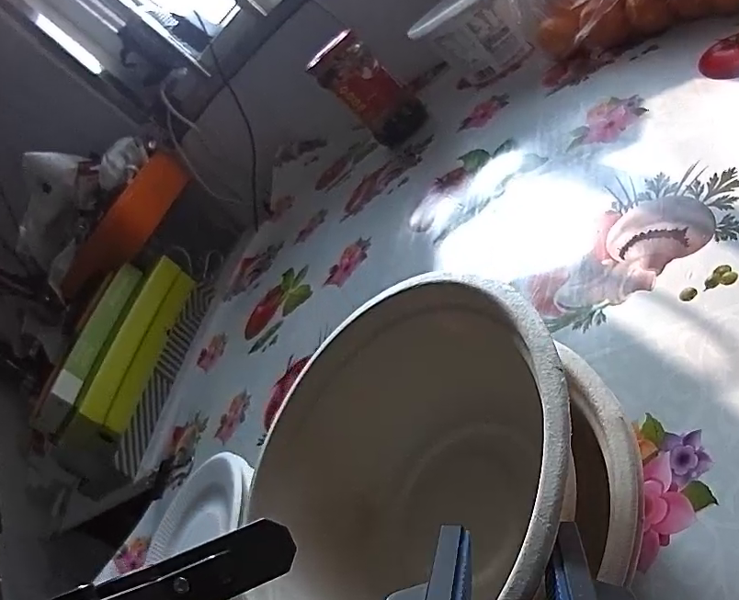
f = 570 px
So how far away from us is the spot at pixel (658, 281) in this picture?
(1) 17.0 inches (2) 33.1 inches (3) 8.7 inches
3
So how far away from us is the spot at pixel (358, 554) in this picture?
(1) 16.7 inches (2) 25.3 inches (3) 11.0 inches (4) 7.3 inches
4
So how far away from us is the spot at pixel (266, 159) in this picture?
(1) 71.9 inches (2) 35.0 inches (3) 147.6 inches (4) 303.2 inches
2
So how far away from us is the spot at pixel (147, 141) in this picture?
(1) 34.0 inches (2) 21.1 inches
1
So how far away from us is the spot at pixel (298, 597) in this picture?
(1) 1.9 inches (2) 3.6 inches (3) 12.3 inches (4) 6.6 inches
4
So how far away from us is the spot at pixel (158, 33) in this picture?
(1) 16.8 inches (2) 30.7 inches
2
